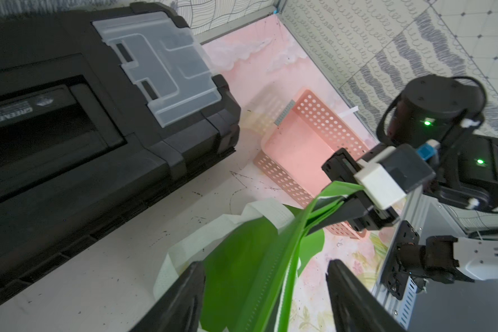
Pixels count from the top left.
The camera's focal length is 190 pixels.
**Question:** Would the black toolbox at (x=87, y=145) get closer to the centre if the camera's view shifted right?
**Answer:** no

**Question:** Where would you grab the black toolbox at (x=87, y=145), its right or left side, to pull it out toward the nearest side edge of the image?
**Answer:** left

